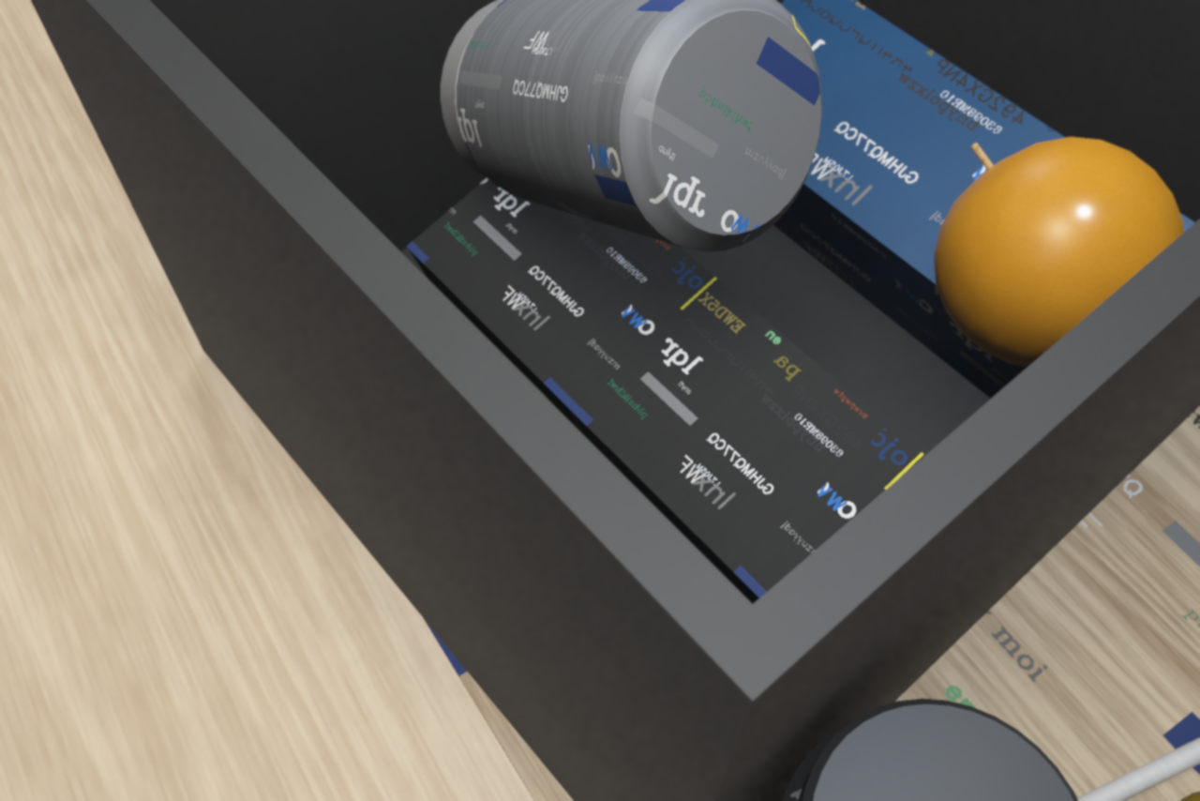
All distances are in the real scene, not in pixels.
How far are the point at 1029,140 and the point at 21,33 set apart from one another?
517 millimetres

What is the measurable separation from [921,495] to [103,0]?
22.7 centimetres

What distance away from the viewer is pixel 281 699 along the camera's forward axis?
0.406 m

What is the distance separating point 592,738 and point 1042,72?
411mm

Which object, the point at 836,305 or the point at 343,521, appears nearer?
the point at 343,521

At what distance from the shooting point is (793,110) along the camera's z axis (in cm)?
31.8

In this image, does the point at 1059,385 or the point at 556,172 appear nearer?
the point at 1059,385

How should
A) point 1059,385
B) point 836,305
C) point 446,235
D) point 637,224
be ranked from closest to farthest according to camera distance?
1. point 1059,385
2. point 637,224
3. point 446,235
4. point 836,305

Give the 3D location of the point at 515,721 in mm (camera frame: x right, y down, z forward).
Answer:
(-29, 111, 389)

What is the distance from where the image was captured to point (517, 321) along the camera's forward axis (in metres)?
0.400

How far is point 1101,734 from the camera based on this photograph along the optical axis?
1.314 ft

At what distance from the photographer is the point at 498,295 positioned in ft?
1.331

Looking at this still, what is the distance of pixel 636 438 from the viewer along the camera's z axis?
1.227 feet

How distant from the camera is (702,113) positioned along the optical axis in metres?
0.301

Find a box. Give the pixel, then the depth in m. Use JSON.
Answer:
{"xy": [668, 380], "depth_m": 0.380}

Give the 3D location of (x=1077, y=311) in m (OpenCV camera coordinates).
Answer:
(0.146, -0.027, 0.343)

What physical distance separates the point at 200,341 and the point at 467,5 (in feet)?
0.593

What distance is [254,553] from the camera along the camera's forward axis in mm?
438
